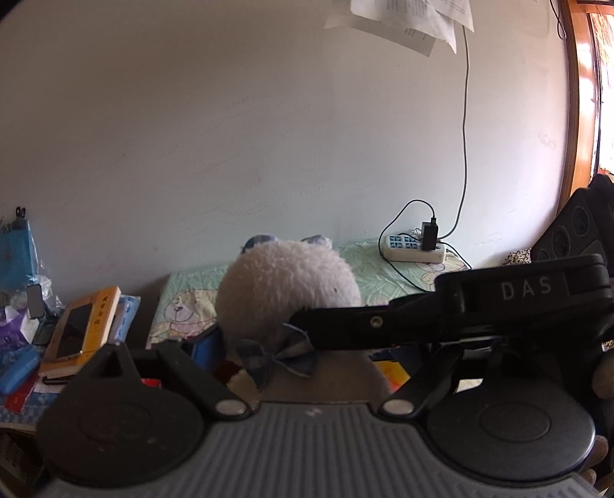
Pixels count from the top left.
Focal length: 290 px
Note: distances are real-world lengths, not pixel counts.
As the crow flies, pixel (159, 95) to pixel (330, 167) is 0.461 meters.
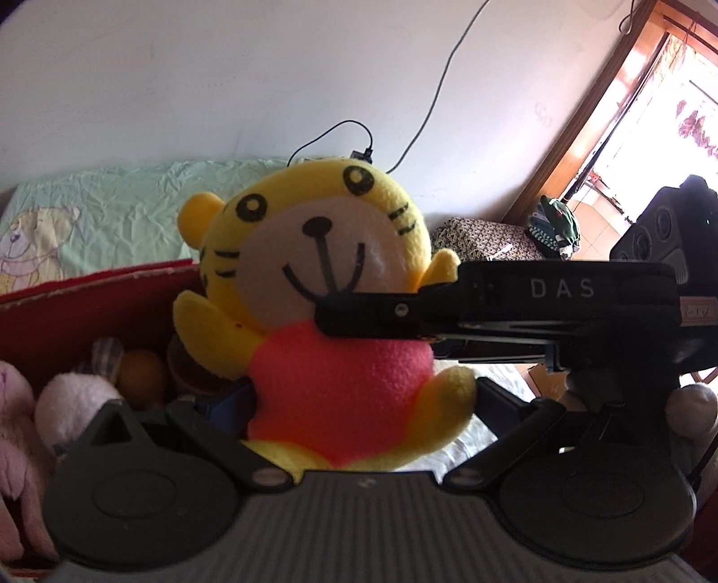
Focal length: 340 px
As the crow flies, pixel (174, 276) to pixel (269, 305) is 0.142 meters.
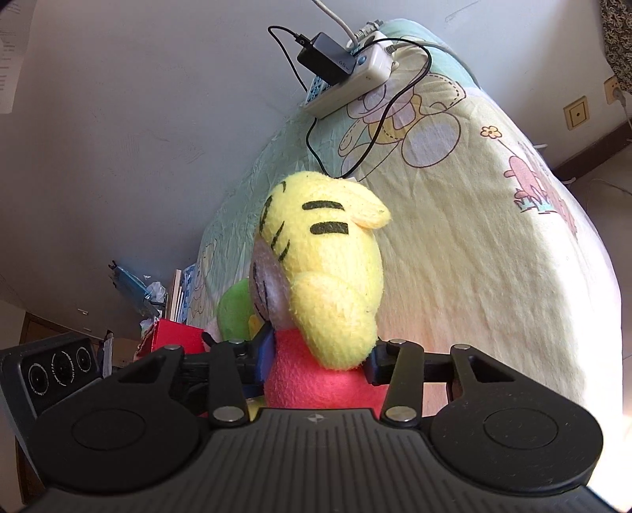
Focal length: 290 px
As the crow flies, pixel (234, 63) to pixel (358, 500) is 0.593 meters.
